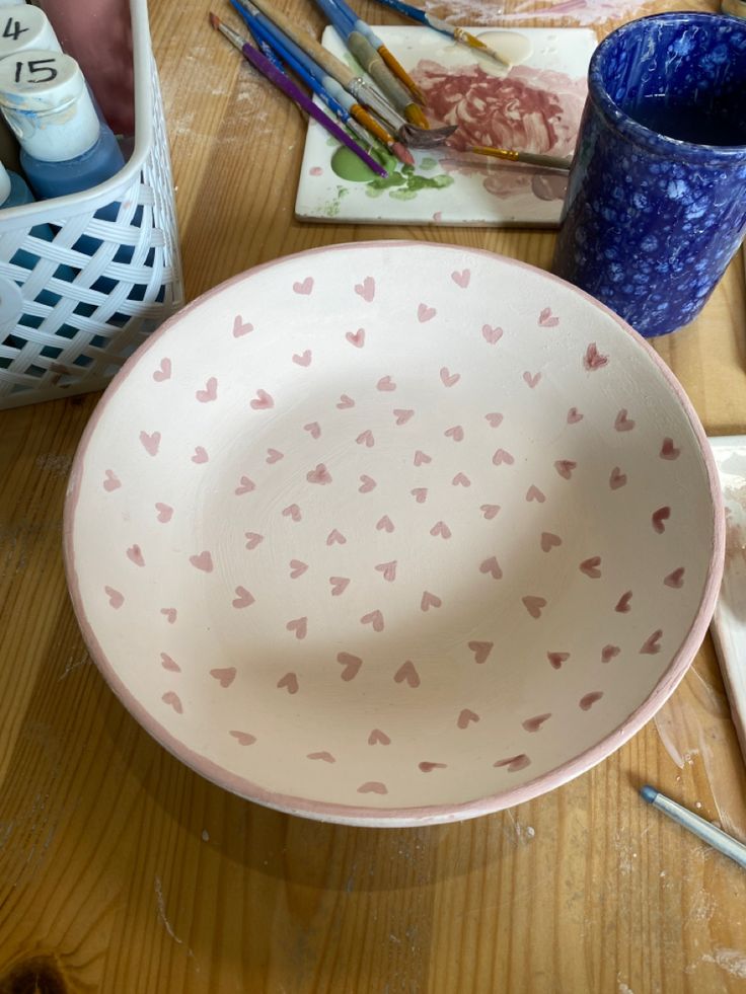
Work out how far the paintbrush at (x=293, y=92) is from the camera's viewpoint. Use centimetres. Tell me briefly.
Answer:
Its depth is about 59.5 cm.
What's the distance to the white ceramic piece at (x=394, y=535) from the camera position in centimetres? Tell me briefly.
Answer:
The white ceramic piece at (x=394, y=535) sits about 45.9 cm away.
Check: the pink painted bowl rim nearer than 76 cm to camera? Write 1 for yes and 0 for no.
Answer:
1
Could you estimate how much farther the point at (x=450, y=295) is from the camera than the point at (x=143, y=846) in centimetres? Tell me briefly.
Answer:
8.3 cm.
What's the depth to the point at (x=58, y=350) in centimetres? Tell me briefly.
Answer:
46.4 cm from the camera.
